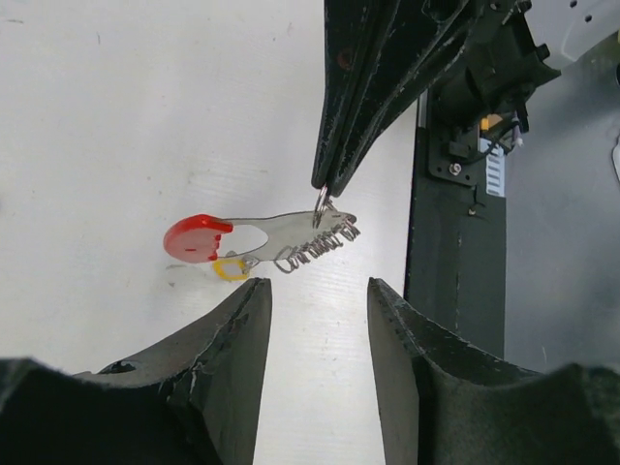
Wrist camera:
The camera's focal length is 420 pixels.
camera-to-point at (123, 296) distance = 14 inches
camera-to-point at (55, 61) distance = 15 inches
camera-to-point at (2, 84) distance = 15 inches
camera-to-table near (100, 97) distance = 16 inches
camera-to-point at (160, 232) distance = 15 inches
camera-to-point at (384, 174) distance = 19 inches
